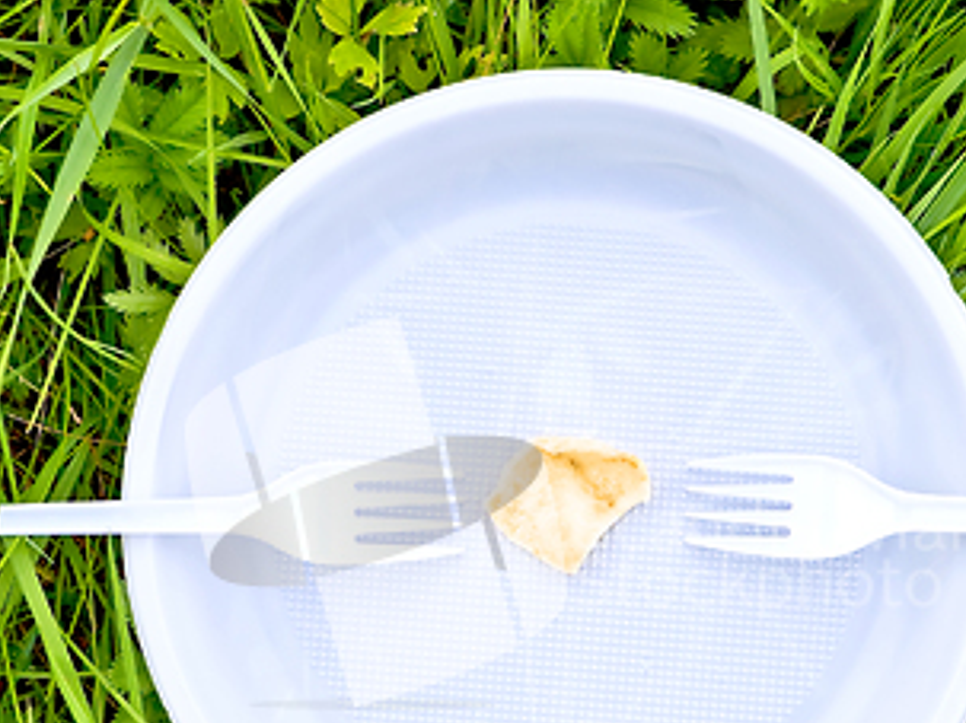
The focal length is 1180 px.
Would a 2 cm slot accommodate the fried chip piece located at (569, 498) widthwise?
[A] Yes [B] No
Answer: B
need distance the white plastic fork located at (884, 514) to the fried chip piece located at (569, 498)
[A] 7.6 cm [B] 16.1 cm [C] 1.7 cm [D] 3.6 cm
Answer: A
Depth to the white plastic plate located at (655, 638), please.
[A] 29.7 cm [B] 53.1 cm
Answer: A
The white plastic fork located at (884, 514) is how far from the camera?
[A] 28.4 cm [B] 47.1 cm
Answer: A
